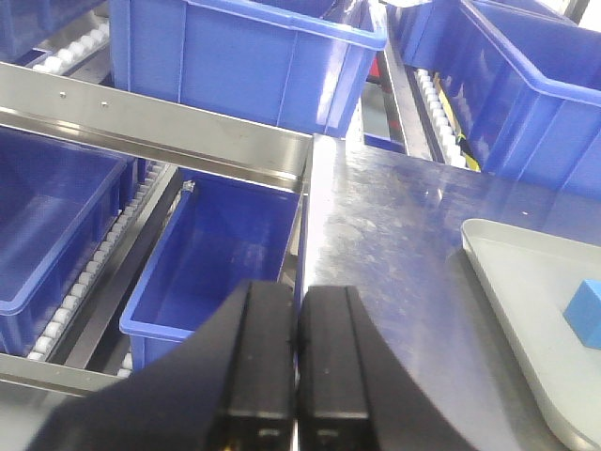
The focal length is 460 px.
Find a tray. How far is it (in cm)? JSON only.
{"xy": [526, 283], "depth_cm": 38.5}
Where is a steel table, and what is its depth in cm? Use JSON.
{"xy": [394, 236], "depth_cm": 41.6}
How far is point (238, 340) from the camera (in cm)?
8.7
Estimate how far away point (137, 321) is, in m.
0.753
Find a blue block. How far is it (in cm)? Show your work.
Position in the image: (587, 315)
Endpoints: (581, 282), (581, 343)
Size in pixels = 343 − 282 = 61 px
Actual size ≈ 4.3 cm
Depth = focal length × actual size / size in pixels = 460 × 4.3 / 61 = 32.4 cm
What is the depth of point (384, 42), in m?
0.544
